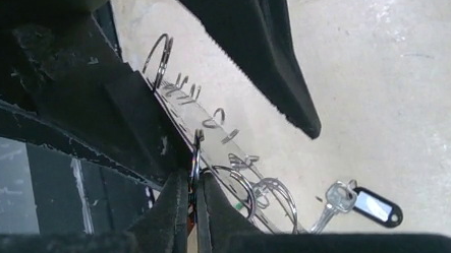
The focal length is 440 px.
- Would cropping away the left half of this picture keep the black-tagged key at (373,206) in view?
- yes
- If the gripper moved sideways into the black-tagged key at (373,206), which side of the gripper, left or right, would trail behind the contact, as the camera sees it?
- left
